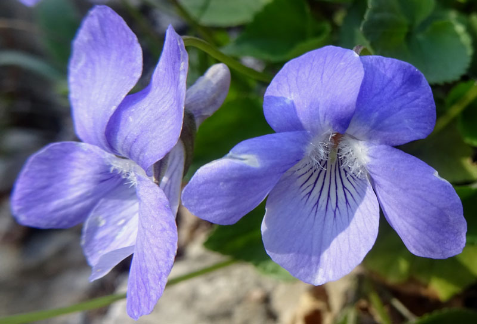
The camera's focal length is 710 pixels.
- How much distance separates the camera from the green stem @ [225, 58] in mm? A rough figure will do. Digits only.
= 66
- How long is the purple violet flower @ [121, 156], as best you can tell in mm? A rough figure will do. Digits only.
= 24
